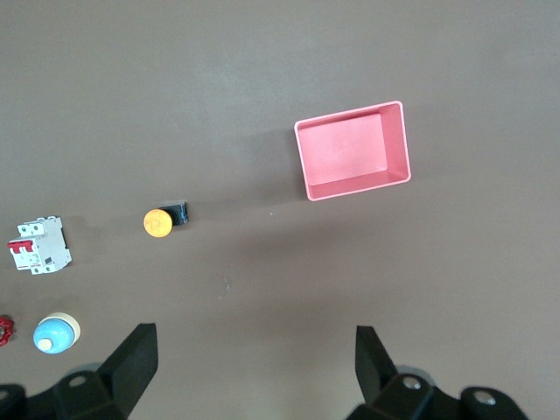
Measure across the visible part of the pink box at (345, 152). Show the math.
Physical size ≈ 15.1 cm
Opposite edges: (302, 161), (405, 140)
Size in the image = √((405 − 302)² + (161 − 140)²) = 105 px
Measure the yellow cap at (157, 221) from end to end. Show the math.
Physical size ≈ 3.8 cm
Opposite edges: (157, 209), (157, 237)
Size in the image = 237 − 209 = 28 px
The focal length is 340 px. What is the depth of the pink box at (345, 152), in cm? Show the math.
Depth = focal length × physical size / size in the image = 340 × 15.1 / 105 = 48.9 cm
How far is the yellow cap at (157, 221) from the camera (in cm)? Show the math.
Depth = focal length × physical size / size in the image = 340 × 3.8 / 28 = 46.1 cm
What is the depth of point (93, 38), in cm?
47.1
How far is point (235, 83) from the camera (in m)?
0.492
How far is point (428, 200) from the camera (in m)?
0.542
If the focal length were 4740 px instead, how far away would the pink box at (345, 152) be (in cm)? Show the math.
Depth = focal length × physical size / size in the image = 4740 × 15.1 / 105 = 681.7 cm
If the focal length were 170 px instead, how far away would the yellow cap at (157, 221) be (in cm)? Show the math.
Depth = focal length × physical size / size in the image = 170 × 3.8 / 28 = 23.1 cm
